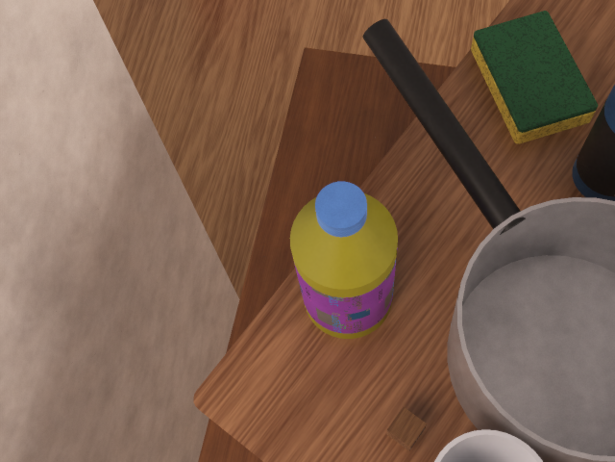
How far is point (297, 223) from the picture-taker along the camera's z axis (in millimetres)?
491

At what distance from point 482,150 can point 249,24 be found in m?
1.357

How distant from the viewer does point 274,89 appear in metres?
1.809

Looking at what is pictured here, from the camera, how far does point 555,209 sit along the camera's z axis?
0.519 metres

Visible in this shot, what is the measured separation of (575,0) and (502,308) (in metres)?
0.303

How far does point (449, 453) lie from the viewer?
0.474 meters

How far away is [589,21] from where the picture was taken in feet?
2.233

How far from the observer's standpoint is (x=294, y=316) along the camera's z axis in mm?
593

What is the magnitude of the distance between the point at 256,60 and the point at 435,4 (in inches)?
18.08

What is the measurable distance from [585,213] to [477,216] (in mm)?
105

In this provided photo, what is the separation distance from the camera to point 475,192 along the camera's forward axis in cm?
52.0

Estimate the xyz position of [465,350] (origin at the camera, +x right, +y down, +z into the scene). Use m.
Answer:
(0.098, 0.074, 0.477)

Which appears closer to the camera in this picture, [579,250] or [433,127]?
[433,127]

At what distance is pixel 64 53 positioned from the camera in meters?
0.679

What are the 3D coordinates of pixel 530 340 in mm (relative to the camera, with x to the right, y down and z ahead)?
(165, 81, 568)

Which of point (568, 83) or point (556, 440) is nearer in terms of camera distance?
point (556, 440)

